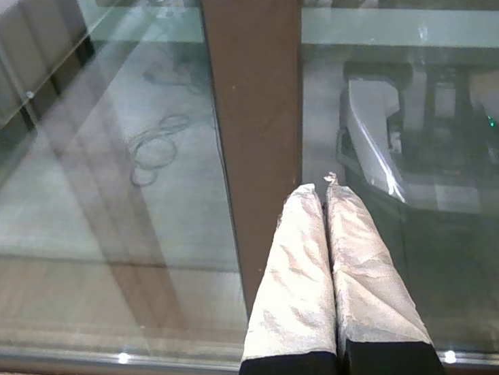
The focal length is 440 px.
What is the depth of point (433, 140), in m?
0.550
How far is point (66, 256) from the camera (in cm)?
78.4
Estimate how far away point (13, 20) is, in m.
0.467
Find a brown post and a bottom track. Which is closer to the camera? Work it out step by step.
Brown post: pixel (255, 110), depth ≈ 46.7 cm
Bottom track: pixel (50, 366), depth ≈ 102.9 cm
Comparison: 46.7 < 102.9
Closer: brown post
